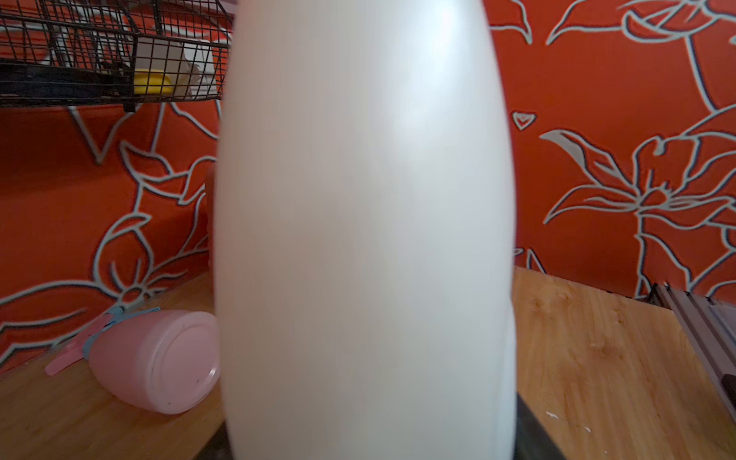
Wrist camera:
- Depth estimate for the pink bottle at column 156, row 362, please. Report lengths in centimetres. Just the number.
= 29.0
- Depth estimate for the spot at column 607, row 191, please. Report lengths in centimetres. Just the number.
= 53.8
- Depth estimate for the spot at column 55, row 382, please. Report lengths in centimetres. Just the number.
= 35.2
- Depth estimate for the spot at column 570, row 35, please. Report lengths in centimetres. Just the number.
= 48.5
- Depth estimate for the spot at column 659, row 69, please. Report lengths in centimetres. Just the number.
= 44.3
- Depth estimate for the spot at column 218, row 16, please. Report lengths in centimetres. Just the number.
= 45.9
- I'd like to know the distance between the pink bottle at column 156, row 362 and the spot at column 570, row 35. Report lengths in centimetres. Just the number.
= 69.8
